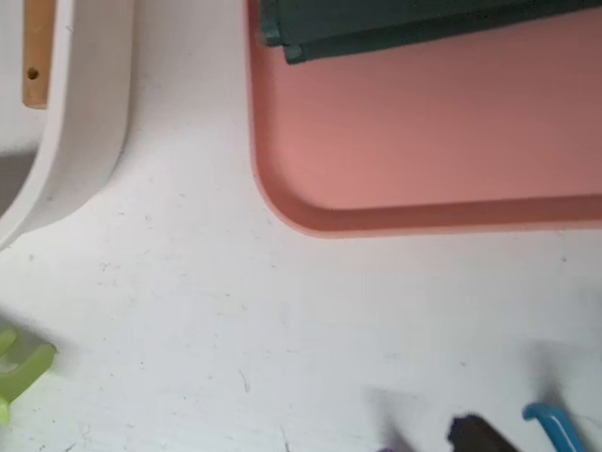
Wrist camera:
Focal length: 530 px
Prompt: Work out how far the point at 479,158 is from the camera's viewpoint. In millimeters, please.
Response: 225mm

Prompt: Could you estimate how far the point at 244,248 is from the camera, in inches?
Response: 10.0in

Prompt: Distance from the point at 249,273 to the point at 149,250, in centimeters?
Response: 5.5cm

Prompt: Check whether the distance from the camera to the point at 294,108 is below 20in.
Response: Yep

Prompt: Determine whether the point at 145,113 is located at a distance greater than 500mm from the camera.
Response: Nope

